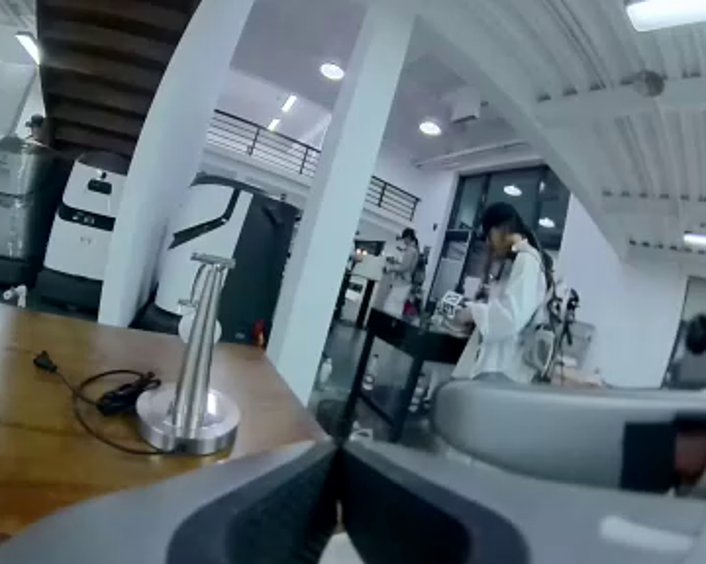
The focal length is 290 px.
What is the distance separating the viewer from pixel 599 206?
9.354 feet

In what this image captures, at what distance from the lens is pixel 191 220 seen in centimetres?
142.6

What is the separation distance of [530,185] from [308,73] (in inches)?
200.09

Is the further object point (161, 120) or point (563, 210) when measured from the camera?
point (563, 210)

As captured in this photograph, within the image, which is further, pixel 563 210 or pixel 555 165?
pixel 563 210

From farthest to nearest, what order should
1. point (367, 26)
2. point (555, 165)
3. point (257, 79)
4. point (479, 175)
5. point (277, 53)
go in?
point (479, 175) > point (257, 79) > point (277, 53) > point (555, 165) > point (367, 26)

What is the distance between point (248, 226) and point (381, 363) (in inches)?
42.60

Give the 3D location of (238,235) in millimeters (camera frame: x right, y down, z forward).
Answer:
(-609, -251, 1499)

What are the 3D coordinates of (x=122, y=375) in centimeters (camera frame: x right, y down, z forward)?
(-37.8, 15.2, 39.2)

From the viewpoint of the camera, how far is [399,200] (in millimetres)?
7363

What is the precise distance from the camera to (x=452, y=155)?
673.1 centimetres

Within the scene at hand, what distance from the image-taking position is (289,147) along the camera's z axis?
19.942 ft

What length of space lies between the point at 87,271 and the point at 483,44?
9.590ft

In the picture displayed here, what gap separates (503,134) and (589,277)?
11.120ft

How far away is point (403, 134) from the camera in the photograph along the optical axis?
7.25 meters

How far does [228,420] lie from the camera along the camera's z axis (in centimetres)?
36.3

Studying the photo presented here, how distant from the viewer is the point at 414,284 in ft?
12.21

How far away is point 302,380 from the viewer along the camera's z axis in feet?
4.39

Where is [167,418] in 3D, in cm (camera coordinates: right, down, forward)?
(-23.4, 17.4, 31.3)

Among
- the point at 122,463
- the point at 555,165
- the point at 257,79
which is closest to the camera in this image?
the point at 122,463

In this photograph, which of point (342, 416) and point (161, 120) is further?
point (342, 416)

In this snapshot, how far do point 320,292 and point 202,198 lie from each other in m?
0.82

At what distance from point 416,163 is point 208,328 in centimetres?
794.7
